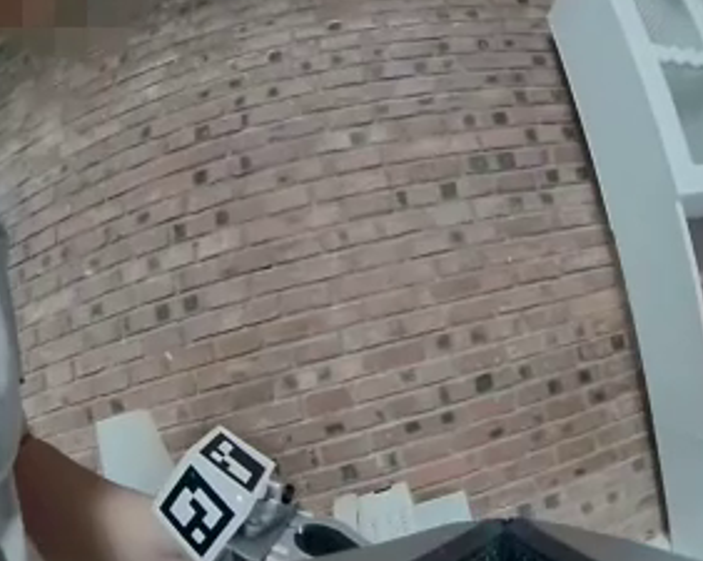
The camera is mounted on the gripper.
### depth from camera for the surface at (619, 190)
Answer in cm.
70.4 centimetres.

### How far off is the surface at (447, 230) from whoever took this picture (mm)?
887 millimetres.

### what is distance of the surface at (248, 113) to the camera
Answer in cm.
100.5 centimetres.

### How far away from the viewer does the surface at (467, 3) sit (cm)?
97.7 centimetres.

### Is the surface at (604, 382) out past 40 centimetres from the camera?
Yes.

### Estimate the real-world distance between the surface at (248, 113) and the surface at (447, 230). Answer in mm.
592 millimetres.

